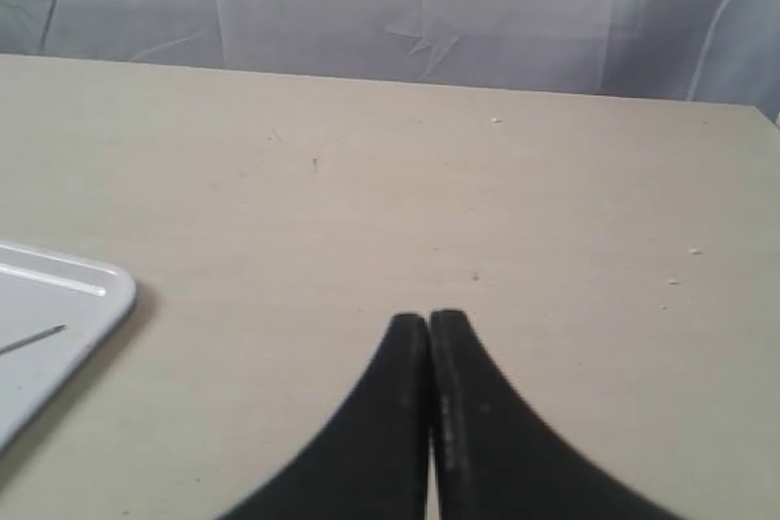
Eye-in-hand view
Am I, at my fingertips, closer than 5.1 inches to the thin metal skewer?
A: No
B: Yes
A

